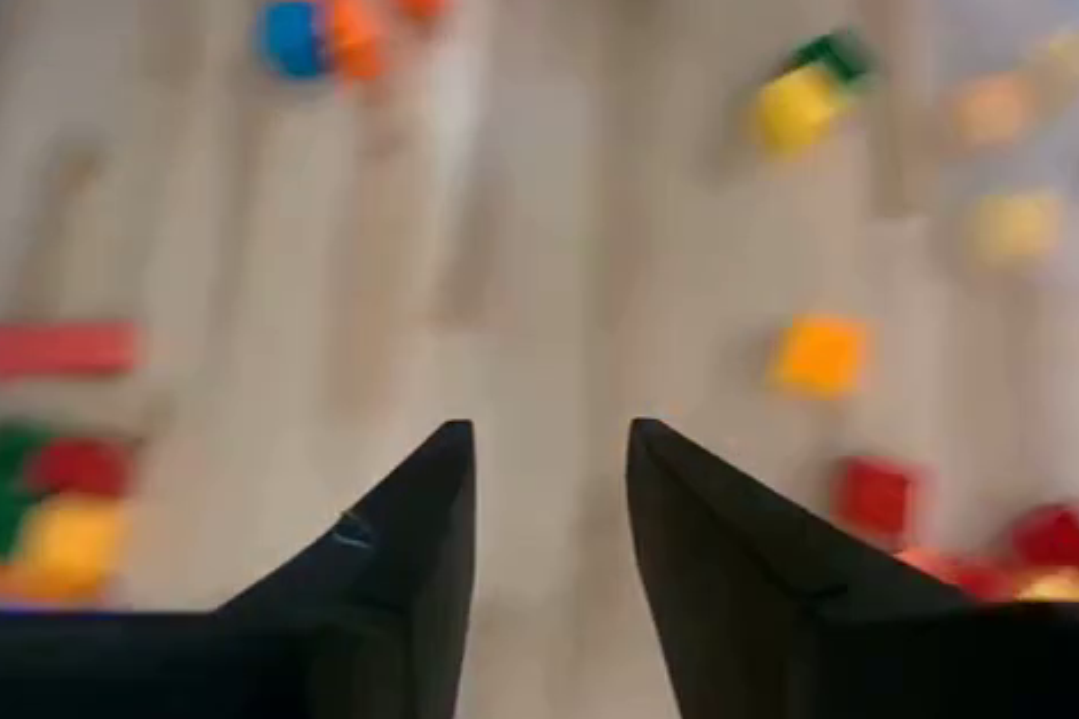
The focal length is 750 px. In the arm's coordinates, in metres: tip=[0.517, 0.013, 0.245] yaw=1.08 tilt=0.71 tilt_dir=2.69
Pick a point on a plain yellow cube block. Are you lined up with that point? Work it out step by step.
Plain yellow cube block: at (74, 527)
Going straight down, the gripper lands at: (536, 560)
Gap right in the image ≈ -0.207 m
Gap up in the image ≈ 0.012 m
Image right, in the arm's axes = (cos(yaw), sin(yaw)) = (cos(1.08), sin(1.08)) = (0.471, 0.882)
Image up, in the arm's axes = (-sin(yaw), cos(yaw)) = (-0.882, 0.471)
Move = gap right × image right + gap up × image up = -0.207 × (0.471, 0.882) + 0.012 × (-0.882, 0.471) = (-0.108, -0.177) m
Target = tip + move = (0.517, 0.013) + (-0.108, -0.177) = (0.409, -0.164) m
Distance to move = √((-0.108)² + (-0.177)²) = 0.207 m
Lined up (within 0.02 m)? 0.207 ≥ 0.02, so no
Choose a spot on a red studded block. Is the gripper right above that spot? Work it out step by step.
Red studded block: at (1057, 541)
Going straight down, the gripper lands at: (536, 560)
Gap right in the image ≈ 0.224 m
Gap up in the image ≈ 0.007 m
Image right, in the arm's axes = (cos(yaw), sin(yaw)) = (cos(1.08), sin(1.08)) = (0.471, 0.882)
Image up, in the arm's axes = (-sin(yaw), cos(yaw)) = (-0.882, 0.471)
Move = gap right × image right + gap up × image up = 0.224 × (0.471, 0.882) + 0.007 × (-0.882, 0.471) = (0.099, 0.201) m
Target = tip + move = (0.517, 0.013) + (0.099, 0.201) = (0.616, 0.214) m
Distance to move = √(0.099² + 0.201²) = 0.224 m
Lined up (within 0.02 m)? 0.224 ≥ 0.02, so no
